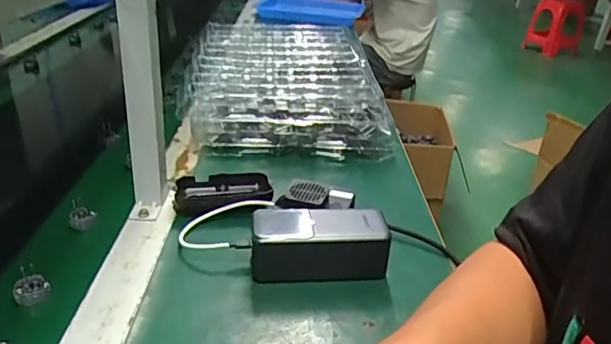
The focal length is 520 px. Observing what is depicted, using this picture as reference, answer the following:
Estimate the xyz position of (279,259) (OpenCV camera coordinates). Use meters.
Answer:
(-0.024, 0.081, 0.477)

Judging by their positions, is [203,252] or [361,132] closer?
[203,252]

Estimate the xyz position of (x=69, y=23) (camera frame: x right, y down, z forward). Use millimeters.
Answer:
(-575, -362, 1254)

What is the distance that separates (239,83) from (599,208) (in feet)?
1.866

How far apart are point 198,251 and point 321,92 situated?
338mm

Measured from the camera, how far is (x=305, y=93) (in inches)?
29.26

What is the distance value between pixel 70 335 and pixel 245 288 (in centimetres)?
14.8

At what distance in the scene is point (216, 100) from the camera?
2.378 ft

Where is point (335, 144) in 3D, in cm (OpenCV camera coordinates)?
(4.2, -3.8, 72.1)

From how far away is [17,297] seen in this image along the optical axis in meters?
0.452

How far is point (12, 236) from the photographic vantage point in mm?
1217

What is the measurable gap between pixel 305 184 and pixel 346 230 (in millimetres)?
100

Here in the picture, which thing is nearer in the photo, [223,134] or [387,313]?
[387,313]

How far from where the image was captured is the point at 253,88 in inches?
29.78

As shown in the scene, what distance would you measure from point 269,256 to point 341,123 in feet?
0.965

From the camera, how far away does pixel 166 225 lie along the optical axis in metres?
0.559

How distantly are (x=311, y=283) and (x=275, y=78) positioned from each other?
39.3 centimetres

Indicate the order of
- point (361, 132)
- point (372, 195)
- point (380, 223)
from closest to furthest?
point (380, 223) < point (372, 195) < point (361, 132)

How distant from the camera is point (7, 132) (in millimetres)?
1037

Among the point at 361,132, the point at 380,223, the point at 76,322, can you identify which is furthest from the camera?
the point at 361,132

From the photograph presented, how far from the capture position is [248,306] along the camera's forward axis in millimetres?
459

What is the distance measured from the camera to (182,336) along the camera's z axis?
1.387 ft

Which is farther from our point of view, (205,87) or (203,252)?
(205,87)
